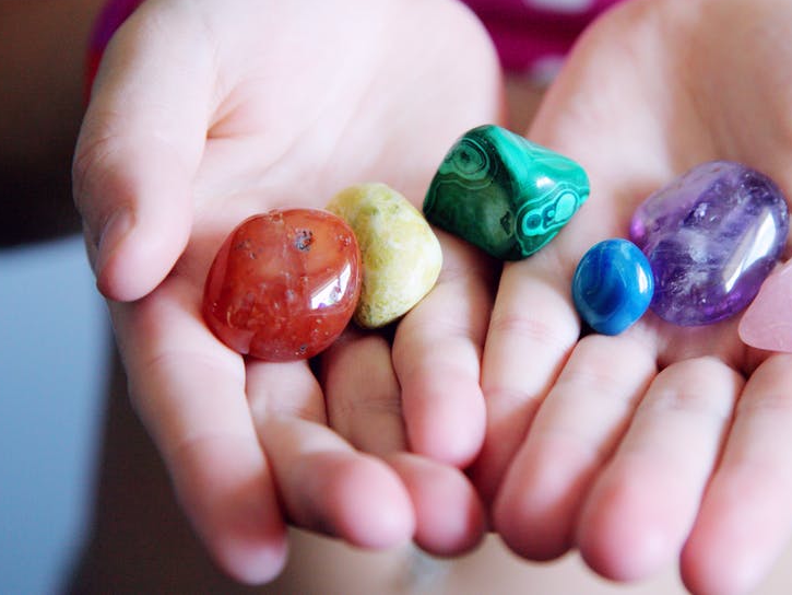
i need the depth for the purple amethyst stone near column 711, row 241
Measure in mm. 255 millimeters
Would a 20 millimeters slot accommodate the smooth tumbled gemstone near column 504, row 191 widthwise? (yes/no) no
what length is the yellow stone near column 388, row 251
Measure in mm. 26 millimeters
